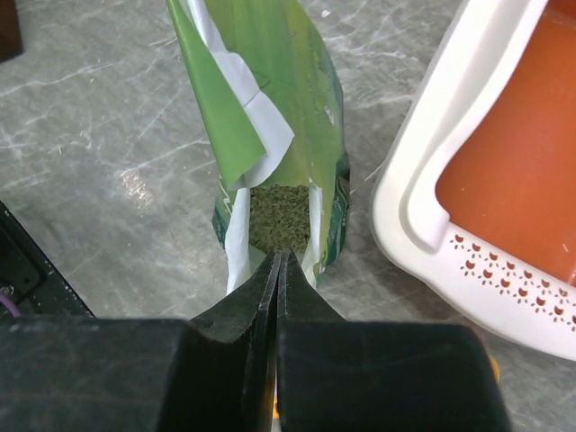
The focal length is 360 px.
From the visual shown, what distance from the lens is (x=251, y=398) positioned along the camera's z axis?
64 mm

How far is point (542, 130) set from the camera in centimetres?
39.8

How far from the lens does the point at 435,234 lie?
0.898ft

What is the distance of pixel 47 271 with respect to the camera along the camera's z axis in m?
0.399

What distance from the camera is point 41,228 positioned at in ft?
1.326

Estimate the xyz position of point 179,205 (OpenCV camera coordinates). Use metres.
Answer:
(-0.131, -0.010, 0.403)

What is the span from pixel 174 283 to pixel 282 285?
32.8 centimetres

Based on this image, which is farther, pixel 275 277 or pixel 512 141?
pixel 512 141

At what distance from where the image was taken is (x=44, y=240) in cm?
40.3

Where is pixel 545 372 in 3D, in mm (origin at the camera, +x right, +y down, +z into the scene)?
(276, 173, 384)

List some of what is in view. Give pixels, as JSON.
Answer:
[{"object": "olive grainy litter", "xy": [279, 216]}]

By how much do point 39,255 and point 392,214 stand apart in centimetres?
39.2

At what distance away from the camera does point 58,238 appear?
1.323ft

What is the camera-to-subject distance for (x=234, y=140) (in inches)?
4.51

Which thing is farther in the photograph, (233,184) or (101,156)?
(101,156)

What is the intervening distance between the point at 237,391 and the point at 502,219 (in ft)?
1.353

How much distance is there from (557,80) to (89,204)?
21.94 inches

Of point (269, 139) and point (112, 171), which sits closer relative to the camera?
point (269, 139)
